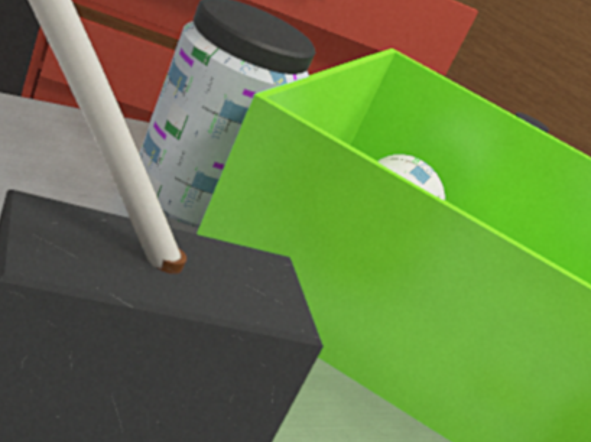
From the camera, how far is pixel (327, 91)? Answer in a sentence.
In camera coordinates, pixel (327, 91) has a depth of 57.6 cm.

Determine the additional camera distance of pixel (320, 57) over the jar near (214, 98). Answer in a sentence.
Behind the jar near (214, 98), at a greater camera distance, sits pixel (320, 57), by 142.1 cm.

Tell me the distance between the camera and pixel (510, 344). Answer in a sentence.
Measured from the camera, pixel (510, 344) is 45.0 cm away.

Pixel (505, 153) closer than 30 cm to the lens? Yes or no?
No.

Give the depth of pixel (542, 201) relative to the camera. Answer in a sentence.
The estimated depth of pixel (542, 201) from the camera is 67.9 cm.

Compute the depth of pixel (513, 373) in camera coordinates. Answer in a sentence.
The distance between the camera and pixel (513, 373) comes out to 45.4 cm.

Could you estimate how far pixel (275, 91) is from the camera? Answer in a sentence.
In camera coordinates, pixel (275, 91) has a depth of 48.6 cm.

